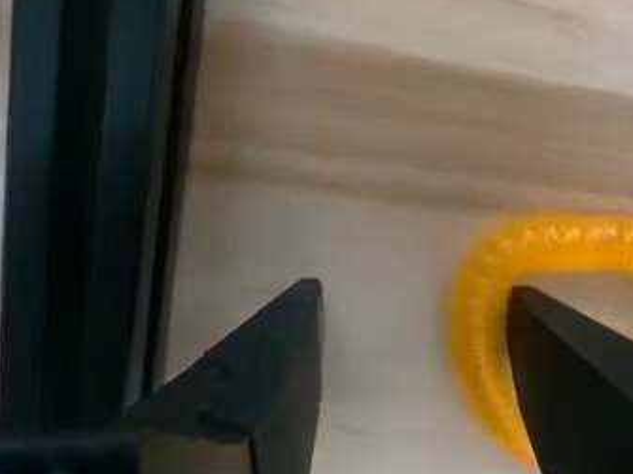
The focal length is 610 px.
(1) Which is the more distant of pixel (620, 454) and pixel (325, 240)?
Solution: pixel (325, 240)
(2) How much distance separates the camera from pixel (159, 16), in cm? Leave out the unit.
Solution: 9.5
(3) What is the distance between pixel (159, 16) and pixel (562, 38), measured point to point, in cm? Leave out the unit.
Solution: 6.7
(4) Estimate how far pixel (129, 286) lies from pixel (325, 240) in the physical scene. (Unit: cm) Leave out the unit.
Solution: 3.5
(5) Find the distance between pixel (562, 38) and the camera. (Unit: cm) Leave out the unit.
Solution: 10.1
